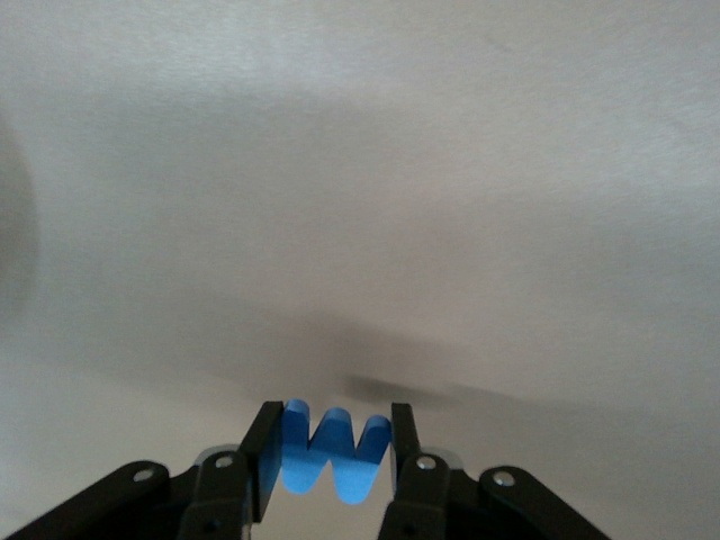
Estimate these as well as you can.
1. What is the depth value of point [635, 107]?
14.1 centimeters
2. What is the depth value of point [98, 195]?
19.2 centimeters
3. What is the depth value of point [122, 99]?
17.6 centimeters
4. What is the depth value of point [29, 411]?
24.0 centimeters
